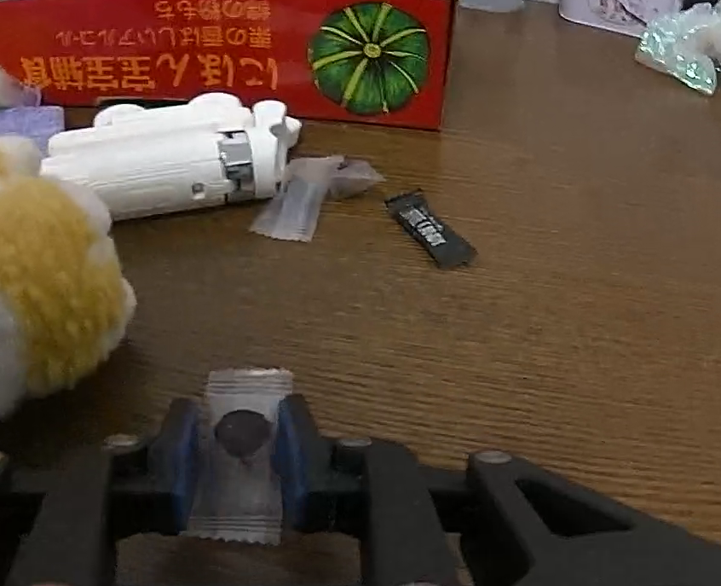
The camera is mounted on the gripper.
what is distance between the tabletop near (x=620, y=264) and the spot at pixel (x=562, y=89)
No need to be exact. Answer: 0.18 meters.
If you stretched a string from the spot at pixel (x=523, y=514) straight to the spot at pixel (x=709, y=441), how long would it be? No need to be exact. Answer: 0.13 meters.
Find the red cardboard box and give the pixel. Answer: (x=186, y=59)
Locate a black sachet and estimate the distance from the camera (metres). Answer: (x=433, y=230), 0.24 meters
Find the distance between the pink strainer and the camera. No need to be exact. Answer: I don't see any pink strainer in this image.
